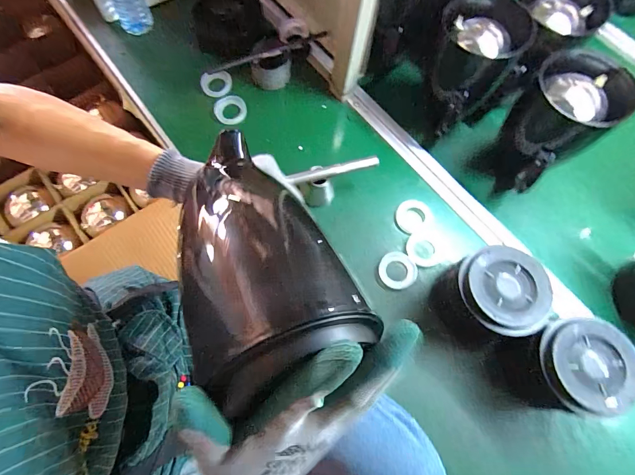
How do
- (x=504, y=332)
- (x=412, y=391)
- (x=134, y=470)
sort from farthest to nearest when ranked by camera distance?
1. (x=412, y=391)
2. (x=504, y=332)
3. (x=134, y=470)

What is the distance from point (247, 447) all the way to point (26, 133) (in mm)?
347

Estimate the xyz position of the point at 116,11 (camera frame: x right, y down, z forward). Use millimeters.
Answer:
(-420, -471, 729)

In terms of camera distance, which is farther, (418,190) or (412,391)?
(418,190)

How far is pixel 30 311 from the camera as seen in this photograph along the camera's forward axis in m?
0.235

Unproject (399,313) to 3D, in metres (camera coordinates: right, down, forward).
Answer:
(0.130, 0.123, 0.591)

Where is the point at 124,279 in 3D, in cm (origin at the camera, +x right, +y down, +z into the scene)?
(-26.3, 5.7, 46.6)

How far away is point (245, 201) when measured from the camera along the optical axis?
0.318m

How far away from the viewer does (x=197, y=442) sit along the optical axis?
0.204 m

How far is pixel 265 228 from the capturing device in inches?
12.65

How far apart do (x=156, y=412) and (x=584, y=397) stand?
501mm

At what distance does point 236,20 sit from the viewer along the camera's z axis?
2.545 ft

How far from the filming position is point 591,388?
0.460 meters

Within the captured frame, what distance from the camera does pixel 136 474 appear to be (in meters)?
0.361

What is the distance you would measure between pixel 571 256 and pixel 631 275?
80 mm

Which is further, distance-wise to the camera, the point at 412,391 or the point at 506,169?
the point at 506,169

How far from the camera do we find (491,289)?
0.502 meters

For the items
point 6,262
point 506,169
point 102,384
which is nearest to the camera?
point 6,262

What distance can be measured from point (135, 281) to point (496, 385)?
54.1cm

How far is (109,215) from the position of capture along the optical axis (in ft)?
2.223

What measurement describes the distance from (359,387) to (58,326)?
0.765 feet

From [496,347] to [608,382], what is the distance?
0.420ft

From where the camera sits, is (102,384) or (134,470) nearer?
(102,384)
